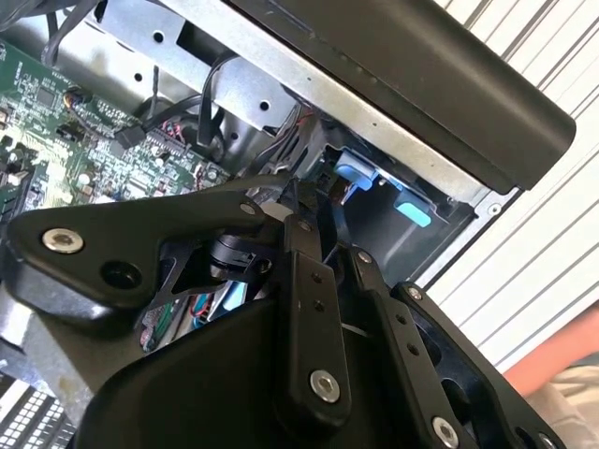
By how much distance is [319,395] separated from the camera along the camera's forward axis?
0.062 meters

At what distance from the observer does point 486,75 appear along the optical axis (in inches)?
4.97

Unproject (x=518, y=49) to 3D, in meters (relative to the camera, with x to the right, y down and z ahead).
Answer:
(0.166, -0.131, 0.275)

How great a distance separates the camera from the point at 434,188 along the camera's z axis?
15.8cm

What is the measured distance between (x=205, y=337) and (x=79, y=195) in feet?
0.948

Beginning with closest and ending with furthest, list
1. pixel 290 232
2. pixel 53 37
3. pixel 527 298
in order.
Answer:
pixel 290 232, pixel 53 37, pixel 527 298

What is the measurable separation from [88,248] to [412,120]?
111 millimetres

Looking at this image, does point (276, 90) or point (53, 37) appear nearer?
point (53, 37)

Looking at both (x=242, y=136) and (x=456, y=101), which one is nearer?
(x=456, y=101)

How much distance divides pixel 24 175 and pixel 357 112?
0.282 metres

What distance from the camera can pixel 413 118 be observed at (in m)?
0.132

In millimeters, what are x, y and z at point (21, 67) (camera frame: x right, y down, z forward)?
(-197, -111, 262)

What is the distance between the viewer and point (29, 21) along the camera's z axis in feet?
0.848

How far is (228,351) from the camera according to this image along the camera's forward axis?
0.229 feet

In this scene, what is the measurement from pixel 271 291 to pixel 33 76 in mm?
279

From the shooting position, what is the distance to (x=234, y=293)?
0.179m

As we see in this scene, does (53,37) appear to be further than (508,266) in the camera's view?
No

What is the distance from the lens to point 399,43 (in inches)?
4.71

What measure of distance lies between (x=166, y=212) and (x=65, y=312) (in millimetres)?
33

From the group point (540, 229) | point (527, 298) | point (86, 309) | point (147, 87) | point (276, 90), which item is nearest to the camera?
point (86, 309)

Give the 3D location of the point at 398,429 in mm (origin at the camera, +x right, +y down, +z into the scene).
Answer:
(19, 38, 68)

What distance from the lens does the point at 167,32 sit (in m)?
0.182

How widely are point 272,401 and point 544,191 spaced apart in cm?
34.7
